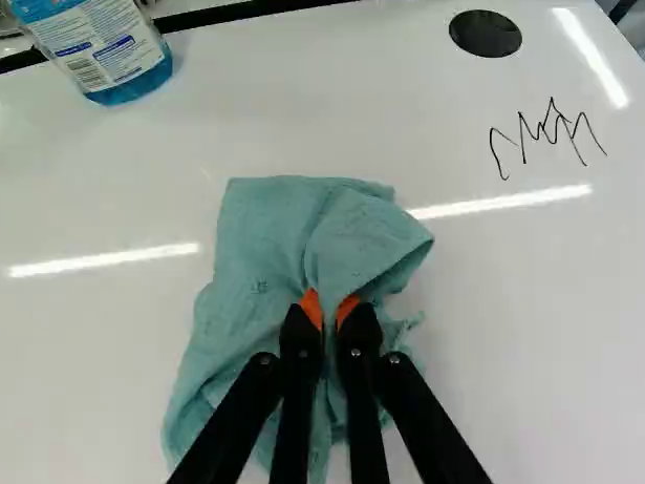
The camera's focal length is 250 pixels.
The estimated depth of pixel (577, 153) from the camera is 25.2 cm.
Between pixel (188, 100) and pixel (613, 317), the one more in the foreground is pixel (613, 317).
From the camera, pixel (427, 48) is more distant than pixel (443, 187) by 6.4 cm.
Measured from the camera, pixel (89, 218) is 25.5 cm away.
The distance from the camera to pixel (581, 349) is 18.7 cm.
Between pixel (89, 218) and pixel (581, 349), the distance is 45.9 cm.
